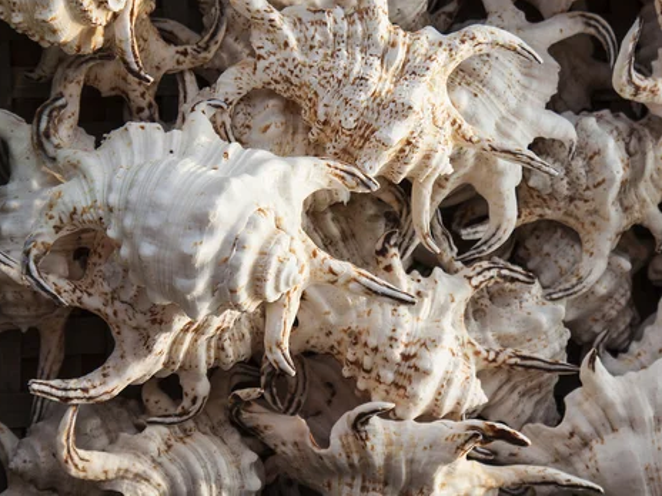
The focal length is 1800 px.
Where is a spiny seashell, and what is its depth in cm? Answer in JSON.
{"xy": [204, 223], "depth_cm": 57.7}
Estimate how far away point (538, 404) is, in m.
0.69
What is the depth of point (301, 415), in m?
0.67
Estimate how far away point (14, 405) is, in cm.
66.1
